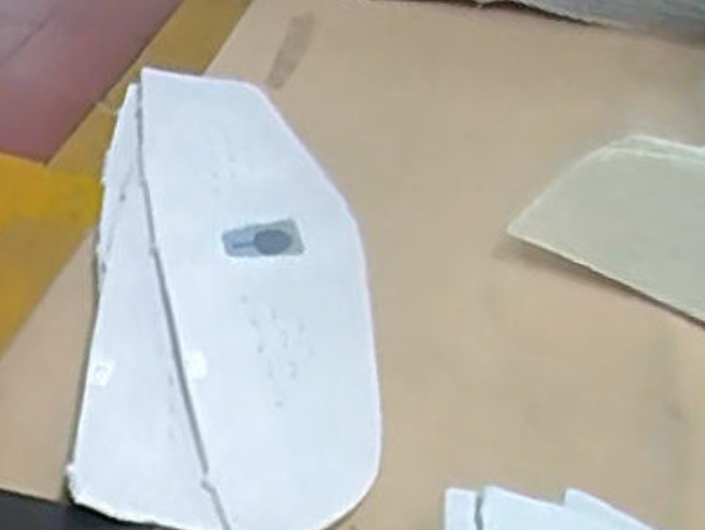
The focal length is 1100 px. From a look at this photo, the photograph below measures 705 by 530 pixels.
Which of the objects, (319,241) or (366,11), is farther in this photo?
(366,11)

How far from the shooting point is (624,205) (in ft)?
1.05

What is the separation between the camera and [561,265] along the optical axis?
0.34 metres

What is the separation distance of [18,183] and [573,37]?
1250 mm

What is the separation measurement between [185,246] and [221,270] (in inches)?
0.57

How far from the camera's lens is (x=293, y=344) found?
0.29 meters

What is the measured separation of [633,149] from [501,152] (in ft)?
0.32

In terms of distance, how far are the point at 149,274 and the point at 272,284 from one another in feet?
0.12

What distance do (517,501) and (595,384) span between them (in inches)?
3.69

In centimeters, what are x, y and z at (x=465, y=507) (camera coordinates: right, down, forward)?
(2.3, 4.9, 22.7)

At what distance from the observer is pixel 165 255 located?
0.32 m

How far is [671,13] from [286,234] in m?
0.21

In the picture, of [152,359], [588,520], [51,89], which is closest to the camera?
[588,520]

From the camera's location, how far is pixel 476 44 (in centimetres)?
45.7

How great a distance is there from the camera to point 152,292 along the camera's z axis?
30.5 centimetres

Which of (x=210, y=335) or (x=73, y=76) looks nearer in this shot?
(x=210, y=335)

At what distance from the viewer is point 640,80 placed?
429 mm

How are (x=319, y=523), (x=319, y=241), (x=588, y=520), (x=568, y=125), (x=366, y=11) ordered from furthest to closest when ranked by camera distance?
(x=366, y=11)
(x=568, y=125)
(x=319, y=241)
(x=319, y=523)
(x=588, y=520)

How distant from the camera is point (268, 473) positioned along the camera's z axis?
263mm

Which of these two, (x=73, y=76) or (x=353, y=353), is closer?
(x=353, y=353)

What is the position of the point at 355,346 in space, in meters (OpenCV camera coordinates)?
(0.001, 0.021, 0.289)

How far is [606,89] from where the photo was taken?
1.427 ft

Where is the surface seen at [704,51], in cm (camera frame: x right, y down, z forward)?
(14.5, -8.8, 45.7)
